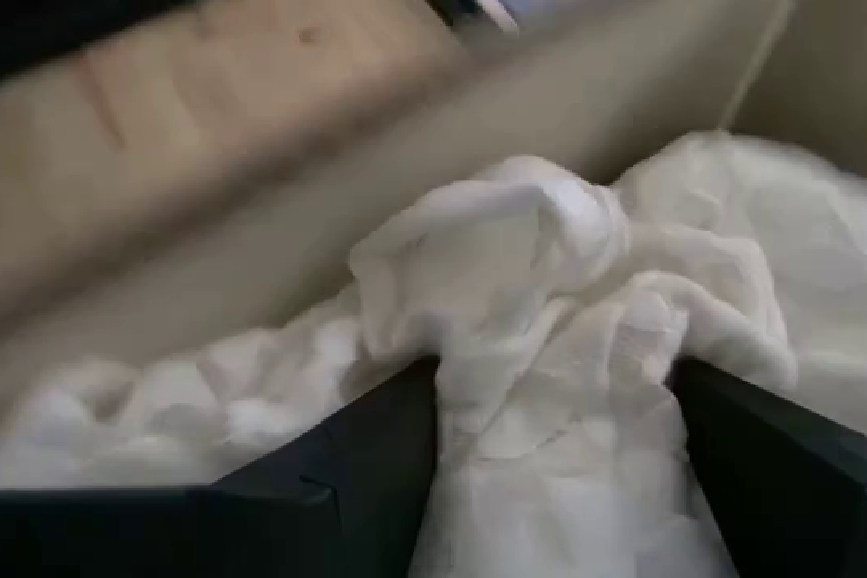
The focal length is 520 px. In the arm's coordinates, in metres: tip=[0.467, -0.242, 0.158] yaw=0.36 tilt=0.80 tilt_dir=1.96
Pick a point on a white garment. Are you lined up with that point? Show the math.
White garment: at (537, 241)
Going straight down, the gripper lands at: (555, 379)
Gap right in the image ~ -0.004 m
Gap up in the image ~ 0.020 m
Image right, in the arm's axes = (cos(yaw), sin(yaw)) = (cos(0.36), sin(0.36)) = (0.936, 0.352)
Image up, in the arm's axes = (-sin(yaw), cos(yaw)) = (-0.352, 0.936)
Move = gap right * image right + gap up * image up = -0.004 * (0.936, 0.352) + 0.020 * (-0.352, 0.936) = (-0.011, 0.017) m
Goal = tip + move = (0.467, -0.242) + (-0.011, 0.017) = (0.456, -0.225) m
Length of the move = sqrt((-0.011)**2 + 0.017**2) = 0.02025 m
Lined up (within 0.02 m)? 0.02025 >= 0.02, so no
